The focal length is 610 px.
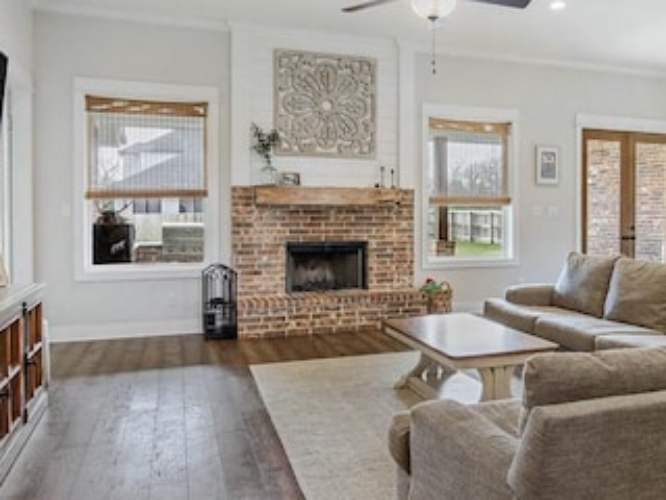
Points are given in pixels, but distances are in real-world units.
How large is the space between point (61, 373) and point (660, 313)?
4335mm

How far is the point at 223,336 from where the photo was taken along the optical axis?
19.7 feet

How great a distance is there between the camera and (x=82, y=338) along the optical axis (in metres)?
6.03

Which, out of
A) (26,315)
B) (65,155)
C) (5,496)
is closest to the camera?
(5,496)

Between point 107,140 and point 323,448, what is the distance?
409cm

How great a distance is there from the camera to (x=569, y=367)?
5.05 feet

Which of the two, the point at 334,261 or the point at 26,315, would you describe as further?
the point at 334,261

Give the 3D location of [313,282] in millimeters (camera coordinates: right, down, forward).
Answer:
(-172, 329, 6544)

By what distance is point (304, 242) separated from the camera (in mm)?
6389

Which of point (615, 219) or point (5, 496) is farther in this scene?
point (615, 219)

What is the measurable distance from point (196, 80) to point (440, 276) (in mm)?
3341

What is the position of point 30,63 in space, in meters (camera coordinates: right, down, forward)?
(-2.62, -1.65, 5.72)

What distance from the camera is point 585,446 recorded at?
4.62ft

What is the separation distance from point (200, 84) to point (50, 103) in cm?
131

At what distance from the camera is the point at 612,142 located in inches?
299

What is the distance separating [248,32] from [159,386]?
3557 mm

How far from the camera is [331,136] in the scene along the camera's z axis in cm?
645

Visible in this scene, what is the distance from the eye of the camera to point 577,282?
4.72 meters

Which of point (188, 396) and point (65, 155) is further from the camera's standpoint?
point (65, 155)

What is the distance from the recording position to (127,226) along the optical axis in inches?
244

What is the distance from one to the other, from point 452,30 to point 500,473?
5.54m

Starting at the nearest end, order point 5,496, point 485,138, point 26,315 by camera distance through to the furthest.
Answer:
point 5,496, point 26,315, point 485,138

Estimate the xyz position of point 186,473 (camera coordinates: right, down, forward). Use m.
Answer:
(-0.66, 1.03, 3.00)
